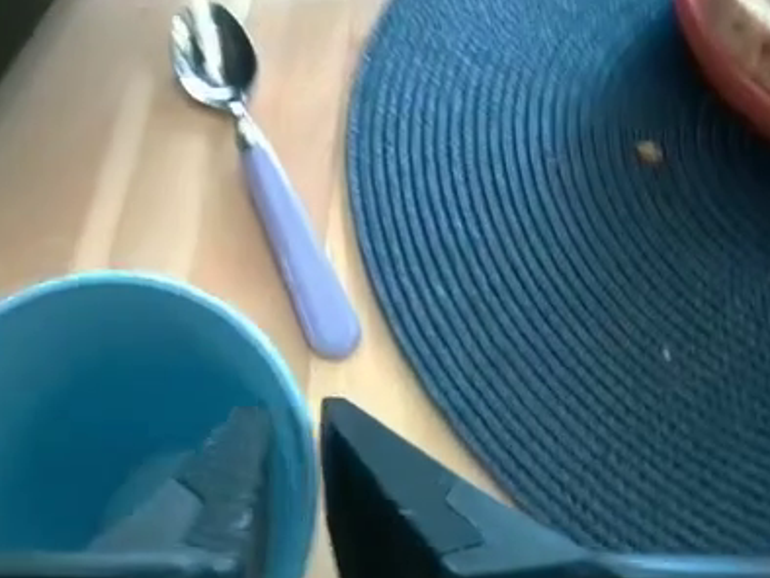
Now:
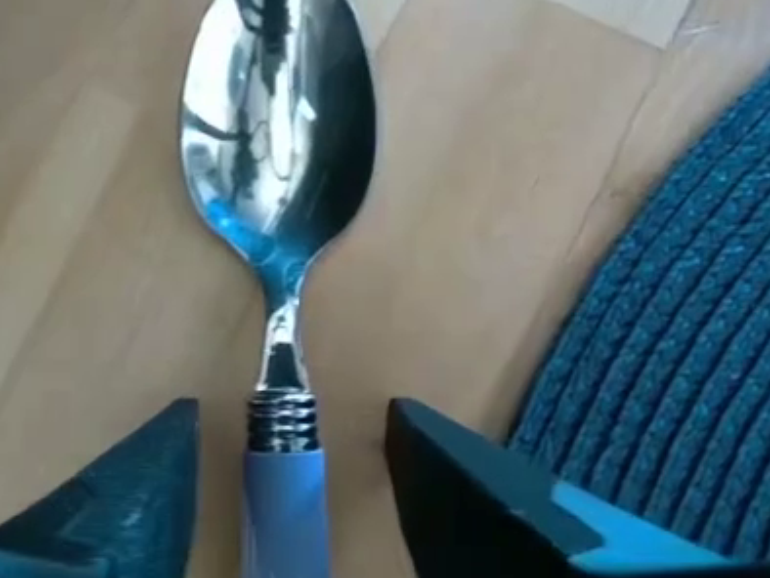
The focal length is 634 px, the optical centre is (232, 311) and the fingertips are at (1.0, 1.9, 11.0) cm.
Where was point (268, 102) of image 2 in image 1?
[206, 50]
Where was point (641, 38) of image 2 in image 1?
out of view
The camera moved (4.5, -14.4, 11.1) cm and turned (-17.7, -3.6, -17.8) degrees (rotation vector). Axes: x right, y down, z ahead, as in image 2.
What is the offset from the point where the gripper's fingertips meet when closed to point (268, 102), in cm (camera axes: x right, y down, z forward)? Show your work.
Match in image 1: (206, 50)
Lens distortion: small
With the camera's turn undone = (206, 50) rotated by (17.7, 3.6, 17.8) degrees = (377, -208)
Disparity in y = -208 - 102 = -310 px
Pixels from centre = -208 - 311 = -519 px
Depth = (focal length * move down - pixels from centre * move ahead) / disparity = (634 * (-14.4) - (-519) * 11.1) / (-310) = (-9129.6 - (-5760.9)) / (-310) = -3368.7 / (-310) = 10.9 cm
Right of the camera = (x - centre x) * depth / focal length = (268 - 232) * 10.9 / 634 = 0.6 cm
Down from the camera = (y - centre y) * depth / focal length = (102 - 311) * 10.9 / 634 = -3.6 cm
Offset = (right, down, depth) - fingertips = (0.6, -3.6, 10.9) - (1.0, 1.9, 11.0) = (-0.4, -5.5, -0.1) cm
Between the fingers? no
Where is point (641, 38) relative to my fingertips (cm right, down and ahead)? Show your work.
Match in image 1: out of view, so can't triangulate
Depth ~ 11.4 cm
Right of the camera ~ 7.5 cm
Down from the camera ~ -5.0 cm
Offset = (right, down, depth) - fingertips = (7.5, -5.0, 11.4) - (1.0, 1.9, 11.0) = (6.5, -6.9, 0.4) cm
Between the fingers? no
